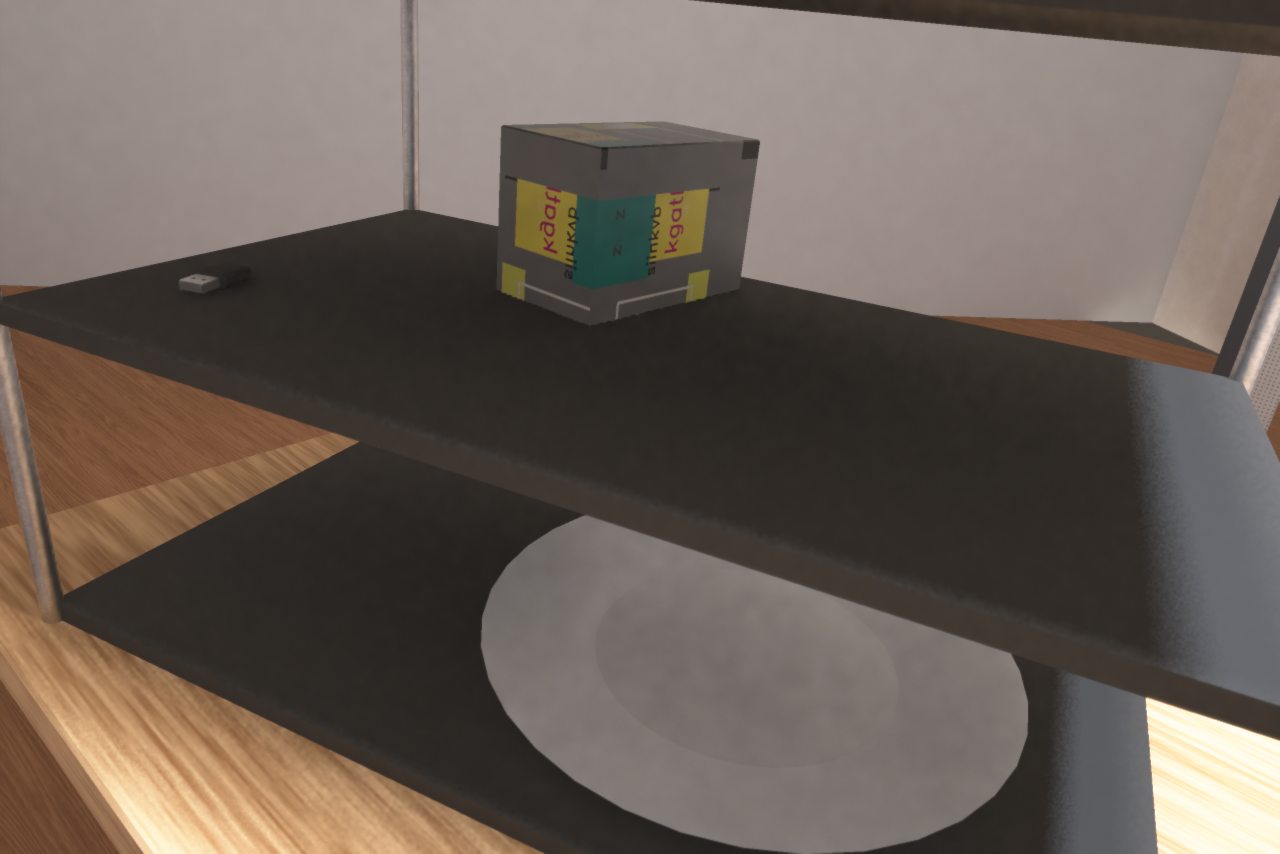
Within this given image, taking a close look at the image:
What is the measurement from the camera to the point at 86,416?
265.6cm

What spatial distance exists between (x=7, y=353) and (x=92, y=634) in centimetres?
13.9

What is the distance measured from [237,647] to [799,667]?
26.4 centimetres

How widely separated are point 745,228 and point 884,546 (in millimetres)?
261

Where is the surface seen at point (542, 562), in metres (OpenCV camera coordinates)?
(-0.051, 0.072, 0.478)

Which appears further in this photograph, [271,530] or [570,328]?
[271,530]

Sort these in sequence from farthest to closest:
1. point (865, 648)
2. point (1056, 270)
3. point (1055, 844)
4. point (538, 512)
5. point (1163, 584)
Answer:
point (1056, 270)
point (538, 512)
point (865, 648)
point (1055, 844)
point (1163, 584)

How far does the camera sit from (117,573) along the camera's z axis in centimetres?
46.1

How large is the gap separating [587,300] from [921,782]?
0.247m

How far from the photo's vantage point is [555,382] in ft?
1.149

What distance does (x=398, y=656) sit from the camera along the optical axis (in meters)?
0.423

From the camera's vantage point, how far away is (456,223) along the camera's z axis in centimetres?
57.8

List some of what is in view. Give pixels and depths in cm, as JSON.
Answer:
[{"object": "box", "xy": [621, 216], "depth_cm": 40.5}]

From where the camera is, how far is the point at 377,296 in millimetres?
427

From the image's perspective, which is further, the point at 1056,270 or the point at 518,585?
the point at 1056,270

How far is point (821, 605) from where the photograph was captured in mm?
486

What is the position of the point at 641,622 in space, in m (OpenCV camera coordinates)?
(0.001, 0.099, 0.458)

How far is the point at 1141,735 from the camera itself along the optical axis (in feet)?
1.384
